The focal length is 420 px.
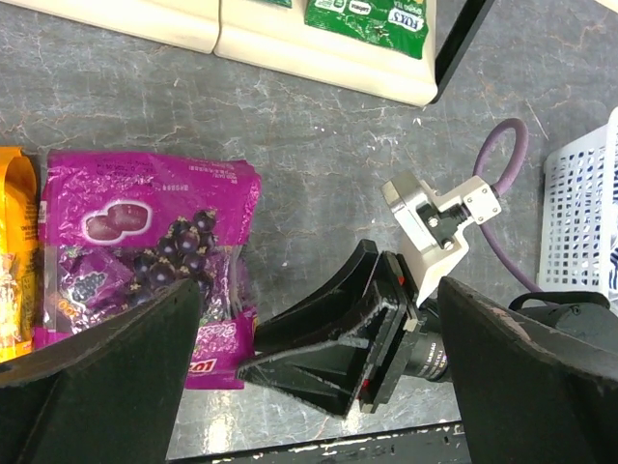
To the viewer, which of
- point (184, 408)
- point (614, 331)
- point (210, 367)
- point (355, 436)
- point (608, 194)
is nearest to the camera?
point (614, 331)

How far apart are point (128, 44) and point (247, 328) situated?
0.230 metres

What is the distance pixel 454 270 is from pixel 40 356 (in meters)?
0.449

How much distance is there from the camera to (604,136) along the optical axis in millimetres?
471

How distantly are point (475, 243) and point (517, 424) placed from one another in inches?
17.17

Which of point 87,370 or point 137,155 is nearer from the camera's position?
point 87,370

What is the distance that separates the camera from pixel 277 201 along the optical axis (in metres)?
0.374

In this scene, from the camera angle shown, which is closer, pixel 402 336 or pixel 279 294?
pixel 402 336

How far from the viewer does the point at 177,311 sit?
0.124 metres

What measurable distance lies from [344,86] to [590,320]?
0.286 metres

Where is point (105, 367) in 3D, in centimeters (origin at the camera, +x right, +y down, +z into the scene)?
(-4.1, 2.7, 8.5)

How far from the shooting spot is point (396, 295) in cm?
24.5

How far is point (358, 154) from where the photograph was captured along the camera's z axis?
0.416m

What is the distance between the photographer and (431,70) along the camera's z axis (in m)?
0.428

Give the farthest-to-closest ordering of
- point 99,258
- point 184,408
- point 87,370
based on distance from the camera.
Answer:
1. point 184,408
2. point 99,258
3. point 87,370

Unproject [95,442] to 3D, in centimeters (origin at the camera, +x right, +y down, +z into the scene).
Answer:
(-4.1, 4.0, 8.1)

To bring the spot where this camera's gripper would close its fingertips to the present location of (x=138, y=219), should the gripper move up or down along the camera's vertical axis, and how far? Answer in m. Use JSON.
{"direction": "up", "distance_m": 0.027}

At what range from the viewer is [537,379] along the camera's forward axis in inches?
3.06

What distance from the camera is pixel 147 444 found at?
103 millimetres

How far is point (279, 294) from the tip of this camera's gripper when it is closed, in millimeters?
228

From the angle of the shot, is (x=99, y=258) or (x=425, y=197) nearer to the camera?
(x=425, y=197)

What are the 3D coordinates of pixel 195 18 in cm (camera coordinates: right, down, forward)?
(-8.5, -16.0, 31.5)

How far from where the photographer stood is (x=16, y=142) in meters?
0.285

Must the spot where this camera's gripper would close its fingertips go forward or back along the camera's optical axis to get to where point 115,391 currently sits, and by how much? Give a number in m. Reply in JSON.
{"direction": "back", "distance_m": 0.061}

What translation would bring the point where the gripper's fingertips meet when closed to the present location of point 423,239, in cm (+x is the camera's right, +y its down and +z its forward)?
(6.3, -1.5, 9.0)

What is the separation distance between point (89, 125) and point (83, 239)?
104 millimetres

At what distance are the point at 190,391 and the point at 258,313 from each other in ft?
0.266
